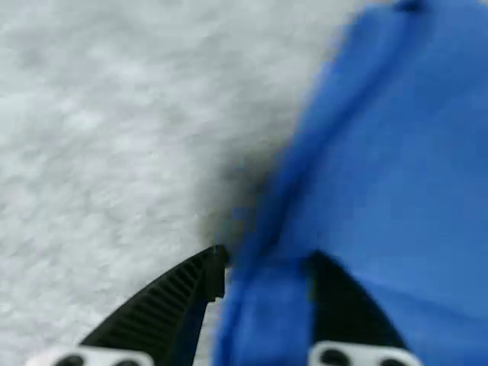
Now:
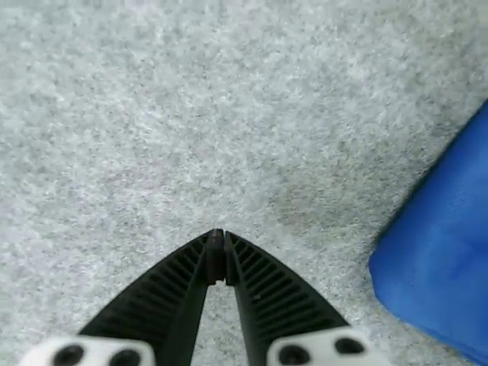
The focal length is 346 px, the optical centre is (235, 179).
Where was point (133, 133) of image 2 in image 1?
out of view
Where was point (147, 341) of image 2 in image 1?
on the gripper
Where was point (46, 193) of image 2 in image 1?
out of view
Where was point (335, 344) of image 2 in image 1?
on the gripper
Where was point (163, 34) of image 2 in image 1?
out of view
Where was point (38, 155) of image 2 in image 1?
out of view
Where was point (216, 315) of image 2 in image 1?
out of view
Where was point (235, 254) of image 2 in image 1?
on the gripper
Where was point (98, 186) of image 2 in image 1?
out of view
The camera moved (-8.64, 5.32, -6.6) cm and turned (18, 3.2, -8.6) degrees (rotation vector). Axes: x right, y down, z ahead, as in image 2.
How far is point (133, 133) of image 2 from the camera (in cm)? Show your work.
Same point in image 1: out of view, so can't triangulate
Depth by eye ≈ 14.9 cm
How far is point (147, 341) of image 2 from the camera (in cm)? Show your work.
Same point in image 1: it moves with the camera, so can't triangulate
Depth by eye ≈ 7.9 cm
